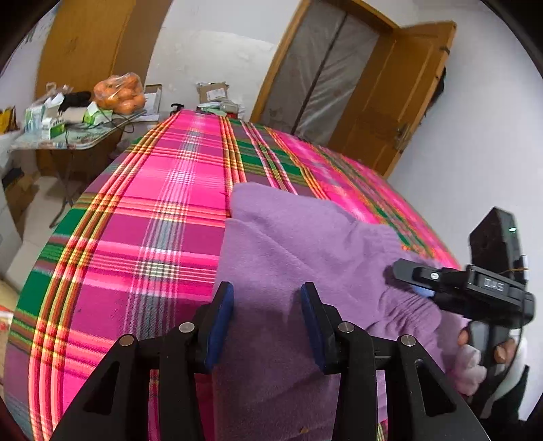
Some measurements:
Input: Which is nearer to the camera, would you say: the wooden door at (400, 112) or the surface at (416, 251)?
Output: The surface at (416, 251) is nearer.
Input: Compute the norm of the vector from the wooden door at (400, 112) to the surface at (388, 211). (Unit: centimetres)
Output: Estimated: 104.1 cm.
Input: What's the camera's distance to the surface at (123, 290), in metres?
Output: Somewhere near 0.112 m.
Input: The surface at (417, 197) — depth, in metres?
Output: I'd say 1.078 m.
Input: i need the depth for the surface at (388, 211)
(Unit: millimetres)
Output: Roughly 421 mm from the viewpoint.
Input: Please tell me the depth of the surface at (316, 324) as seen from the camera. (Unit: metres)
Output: Roughly 0.082 m from the viewpoint.
